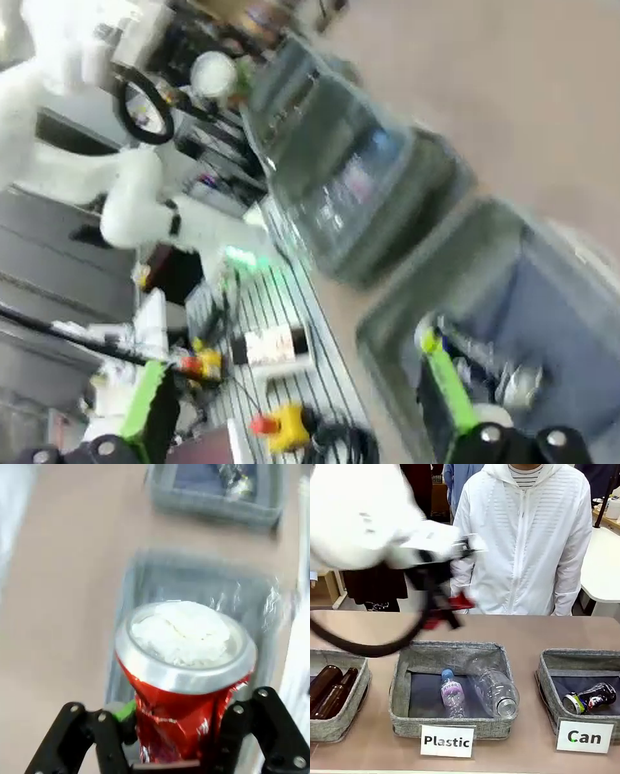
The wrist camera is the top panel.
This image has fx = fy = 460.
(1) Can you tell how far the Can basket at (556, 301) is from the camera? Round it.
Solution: 40 cm
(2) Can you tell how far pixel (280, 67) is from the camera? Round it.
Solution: 105 cm
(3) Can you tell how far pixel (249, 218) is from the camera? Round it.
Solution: 129 cm
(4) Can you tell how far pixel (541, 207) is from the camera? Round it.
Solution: 46 cm
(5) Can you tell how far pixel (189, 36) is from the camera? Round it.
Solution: 51 cm
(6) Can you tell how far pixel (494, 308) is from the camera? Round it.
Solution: 45 cm
